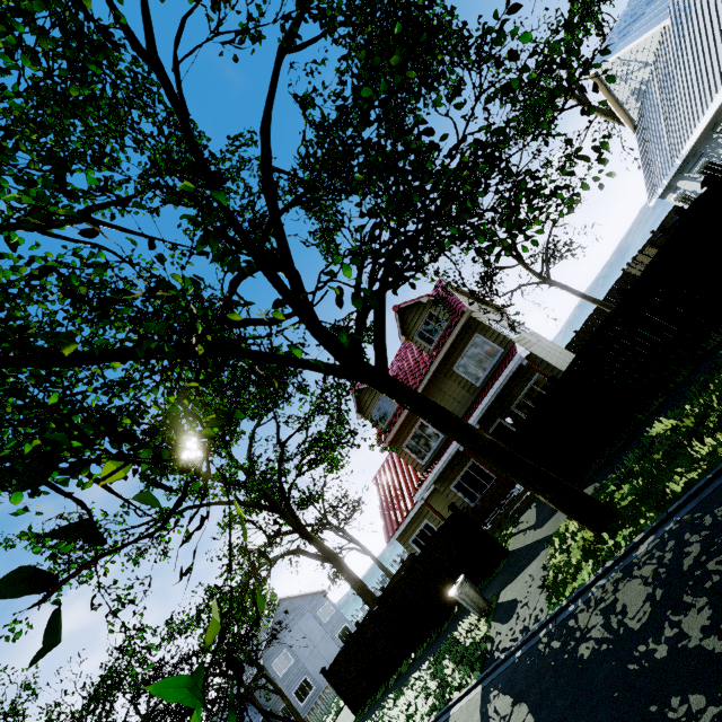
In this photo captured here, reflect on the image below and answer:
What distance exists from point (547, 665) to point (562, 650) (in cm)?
36

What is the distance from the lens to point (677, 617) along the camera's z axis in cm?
411

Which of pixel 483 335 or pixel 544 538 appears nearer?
pixel 544 538

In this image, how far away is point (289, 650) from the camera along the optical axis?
3641 cm

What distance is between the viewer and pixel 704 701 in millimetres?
3209

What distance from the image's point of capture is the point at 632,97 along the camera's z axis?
19609 millimetres

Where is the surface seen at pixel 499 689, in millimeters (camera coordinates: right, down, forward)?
(2530, 6021, 6609)

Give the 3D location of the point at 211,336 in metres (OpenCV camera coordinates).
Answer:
(-2.57, -0.42, 6.20)

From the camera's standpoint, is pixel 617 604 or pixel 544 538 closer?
pixel 617 604

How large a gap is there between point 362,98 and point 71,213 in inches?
354

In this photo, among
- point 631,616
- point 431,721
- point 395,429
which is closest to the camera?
point 631,616

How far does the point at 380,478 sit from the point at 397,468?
2200 millimetres

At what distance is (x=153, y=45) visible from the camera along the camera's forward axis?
23.2 ft

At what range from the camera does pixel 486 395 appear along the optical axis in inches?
557

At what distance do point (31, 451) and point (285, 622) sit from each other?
43.4 metres

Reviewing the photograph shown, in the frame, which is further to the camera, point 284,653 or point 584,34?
point 284,653

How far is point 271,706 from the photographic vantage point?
1362 inches

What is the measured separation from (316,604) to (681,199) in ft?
160

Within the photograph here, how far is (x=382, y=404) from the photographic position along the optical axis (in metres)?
19.0

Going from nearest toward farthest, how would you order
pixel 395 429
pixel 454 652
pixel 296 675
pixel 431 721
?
pixel 431 721, pixel 454 652, pixel 395 429, pixel 296 675

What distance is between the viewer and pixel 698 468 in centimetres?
570

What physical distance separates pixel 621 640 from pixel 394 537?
1672cm

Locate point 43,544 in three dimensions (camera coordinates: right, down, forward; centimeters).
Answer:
(-1550, 895, 1762)
